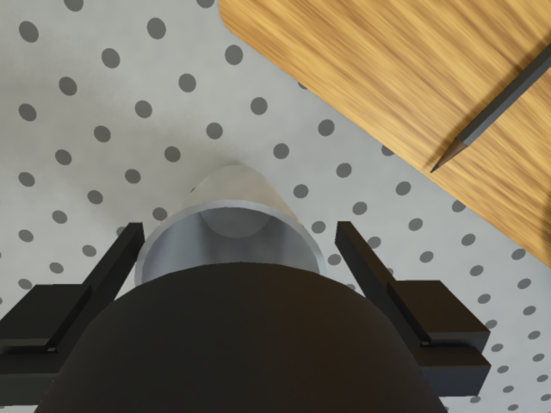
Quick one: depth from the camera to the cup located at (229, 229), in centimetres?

Roughly 21.1 centimetres.

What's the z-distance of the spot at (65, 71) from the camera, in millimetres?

It's roughly 164 millimetres from the lens.

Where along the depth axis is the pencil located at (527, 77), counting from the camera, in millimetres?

I'd say 185 millimetres.

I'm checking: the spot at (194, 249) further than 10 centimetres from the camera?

yes

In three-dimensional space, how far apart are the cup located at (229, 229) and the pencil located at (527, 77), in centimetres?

About 20.1 centimetres apart.

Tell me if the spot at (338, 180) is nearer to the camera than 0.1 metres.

no

